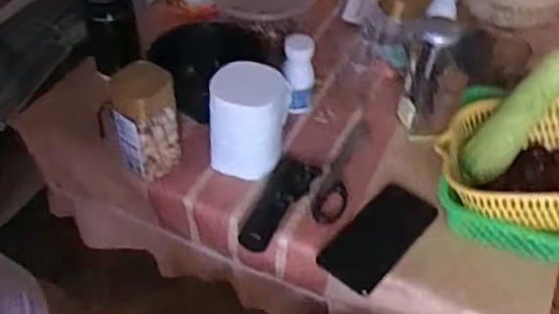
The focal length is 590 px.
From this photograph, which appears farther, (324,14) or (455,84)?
(324,14)

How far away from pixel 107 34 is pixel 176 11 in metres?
0.121

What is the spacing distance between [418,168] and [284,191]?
7.54 inches

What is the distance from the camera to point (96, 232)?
867 mm

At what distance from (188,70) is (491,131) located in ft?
1.424

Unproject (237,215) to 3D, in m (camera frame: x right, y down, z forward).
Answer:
(-0.052, 0.073, 0.742)

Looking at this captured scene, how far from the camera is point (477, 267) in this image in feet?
2.280

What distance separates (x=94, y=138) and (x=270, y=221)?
0.274m

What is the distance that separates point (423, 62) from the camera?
77.6cm

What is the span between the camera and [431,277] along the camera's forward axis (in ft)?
2.291

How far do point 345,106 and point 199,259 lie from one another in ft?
1.016

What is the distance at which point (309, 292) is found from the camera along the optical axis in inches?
30.01

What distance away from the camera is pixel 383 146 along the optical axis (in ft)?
2.727

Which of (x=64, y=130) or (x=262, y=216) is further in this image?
(x=64, y=130)

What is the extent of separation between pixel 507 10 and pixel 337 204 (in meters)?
0.522

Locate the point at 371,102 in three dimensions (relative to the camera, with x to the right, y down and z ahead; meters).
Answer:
(0.137, -0.081, 0.885)

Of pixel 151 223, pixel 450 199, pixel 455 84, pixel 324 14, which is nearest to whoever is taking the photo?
pixel 450 199

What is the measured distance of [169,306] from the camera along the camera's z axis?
1.087 meters

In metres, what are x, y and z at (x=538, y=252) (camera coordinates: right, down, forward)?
(0.297, 0.109, 0.676)

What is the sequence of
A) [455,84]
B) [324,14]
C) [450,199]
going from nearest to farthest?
[450,199], [455,84], [324,14]

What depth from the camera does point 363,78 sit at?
0.907m

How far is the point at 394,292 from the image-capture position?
686 mm

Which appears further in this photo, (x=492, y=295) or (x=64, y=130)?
(x=64, y=130)
